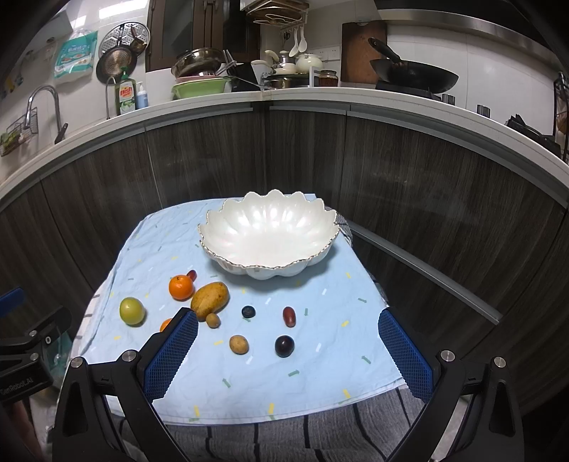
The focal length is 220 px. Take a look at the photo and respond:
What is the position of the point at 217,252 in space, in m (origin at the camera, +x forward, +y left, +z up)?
(0.421, 0.140, -0.015)

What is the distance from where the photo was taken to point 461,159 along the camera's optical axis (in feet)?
1.030

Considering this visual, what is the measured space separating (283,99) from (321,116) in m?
0.158

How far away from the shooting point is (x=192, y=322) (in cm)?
9.9

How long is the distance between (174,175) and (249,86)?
777 mm

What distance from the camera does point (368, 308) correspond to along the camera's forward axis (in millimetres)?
331

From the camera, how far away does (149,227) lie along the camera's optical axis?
1.733 ft

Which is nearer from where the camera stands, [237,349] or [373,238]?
[237,349]

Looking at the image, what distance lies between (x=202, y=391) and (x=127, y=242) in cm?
44.5

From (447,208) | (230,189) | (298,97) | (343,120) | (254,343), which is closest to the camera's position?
(254,343)

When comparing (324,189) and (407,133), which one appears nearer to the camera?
(407,133)

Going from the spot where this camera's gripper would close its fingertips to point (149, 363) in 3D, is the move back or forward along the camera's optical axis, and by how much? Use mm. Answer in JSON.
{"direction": "back", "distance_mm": 70}

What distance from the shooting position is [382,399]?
20.7 cm

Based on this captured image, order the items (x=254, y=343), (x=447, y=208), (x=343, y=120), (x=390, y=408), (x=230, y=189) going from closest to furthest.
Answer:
(x=390, y=408) → (x=254, y=343) → (x=447, y=208) → (x=343, y=120) → (x=230, y=189)

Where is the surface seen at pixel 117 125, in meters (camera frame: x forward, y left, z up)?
(0.412, 0.484, 0.341)

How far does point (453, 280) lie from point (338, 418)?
1.446ft

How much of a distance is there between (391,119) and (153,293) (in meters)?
0.623

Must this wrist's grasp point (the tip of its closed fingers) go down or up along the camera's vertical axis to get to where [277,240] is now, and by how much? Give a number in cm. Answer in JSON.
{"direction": "up", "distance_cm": 4.5}

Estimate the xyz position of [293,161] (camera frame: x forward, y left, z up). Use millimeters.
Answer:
(721, -22, 288)

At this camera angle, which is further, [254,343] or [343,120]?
[343,120]

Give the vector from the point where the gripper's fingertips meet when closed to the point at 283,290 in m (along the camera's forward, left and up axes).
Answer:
(0.243, 0.008, -0.042)

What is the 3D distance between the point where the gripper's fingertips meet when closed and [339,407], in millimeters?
189

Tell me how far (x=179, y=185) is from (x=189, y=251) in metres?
0.336

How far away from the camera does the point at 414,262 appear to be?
511 mm

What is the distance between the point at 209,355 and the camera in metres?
0.267

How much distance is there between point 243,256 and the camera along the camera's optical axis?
0.437 meters

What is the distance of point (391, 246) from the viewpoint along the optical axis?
557 millimetres
